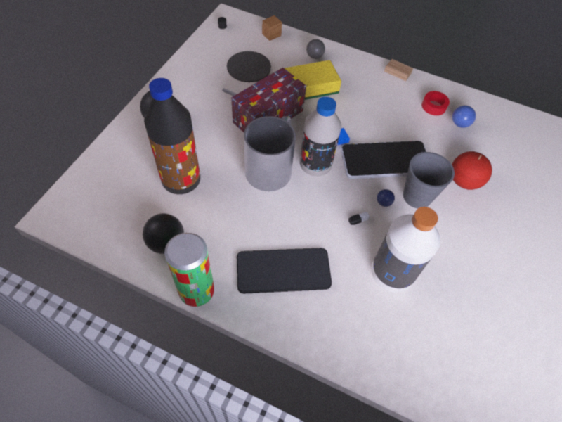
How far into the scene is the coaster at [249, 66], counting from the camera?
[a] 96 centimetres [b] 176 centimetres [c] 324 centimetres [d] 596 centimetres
a
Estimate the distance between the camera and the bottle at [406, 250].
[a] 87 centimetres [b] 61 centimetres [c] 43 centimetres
b
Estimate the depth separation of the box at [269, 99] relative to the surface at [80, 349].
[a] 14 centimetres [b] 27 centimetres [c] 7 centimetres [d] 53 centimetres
b
